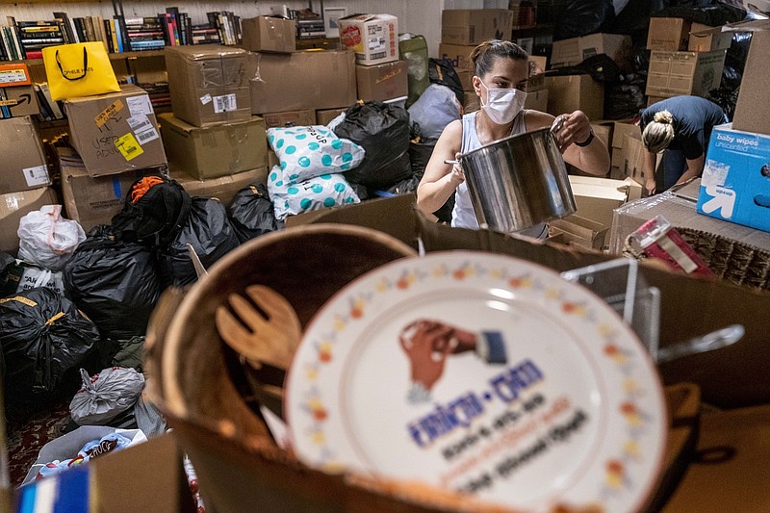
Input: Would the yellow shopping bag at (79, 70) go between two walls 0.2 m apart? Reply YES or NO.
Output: NO.
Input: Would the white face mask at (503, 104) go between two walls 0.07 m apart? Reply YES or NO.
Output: NO.
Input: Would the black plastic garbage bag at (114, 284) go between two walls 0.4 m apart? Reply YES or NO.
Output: NO.
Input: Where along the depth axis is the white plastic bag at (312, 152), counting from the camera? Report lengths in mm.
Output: 3876 mm.
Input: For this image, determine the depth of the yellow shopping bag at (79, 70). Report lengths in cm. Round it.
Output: 351 cm.
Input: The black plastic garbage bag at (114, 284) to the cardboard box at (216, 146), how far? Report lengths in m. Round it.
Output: 0.92 m.
